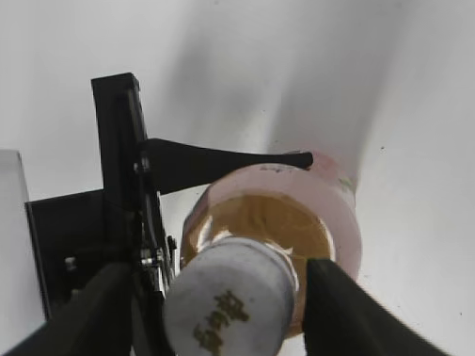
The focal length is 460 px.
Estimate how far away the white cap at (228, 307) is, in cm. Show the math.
True size ≈ 2.9 cm
Edges: (170, 288), (287, 327)
Size in the image = √((287 − 170)² + (327 − 288)²) = 123 px
Distance from the camera = focal length × true size ÷ size in the image = 460 × 2.9 ÷ 123 = 10.8 cm
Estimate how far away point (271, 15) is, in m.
0.30
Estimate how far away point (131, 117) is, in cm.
21.1
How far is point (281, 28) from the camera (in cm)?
30.5
